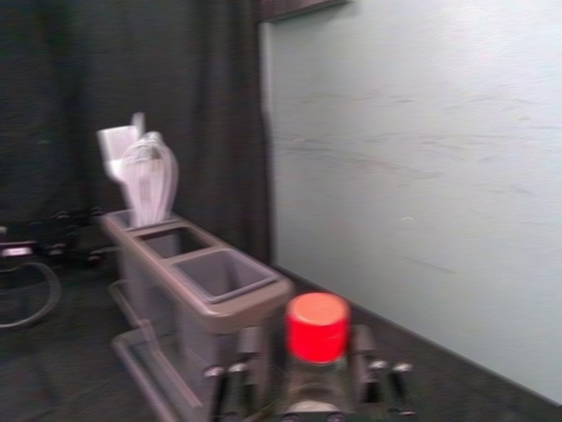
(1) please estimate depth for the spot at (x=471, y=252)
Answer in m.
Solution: Around 0.645 meters
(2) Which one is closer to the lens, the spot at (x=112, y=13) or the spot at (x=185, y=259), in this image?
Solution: The spot at (x=185, y=259)
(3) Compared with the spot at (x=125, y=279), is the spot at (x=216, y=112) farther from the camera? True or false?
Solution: True
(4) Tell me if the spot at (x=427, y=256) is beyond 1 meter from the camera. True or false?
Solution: False
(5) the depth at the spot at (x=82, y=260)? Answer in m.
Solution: Around 0.414 meters
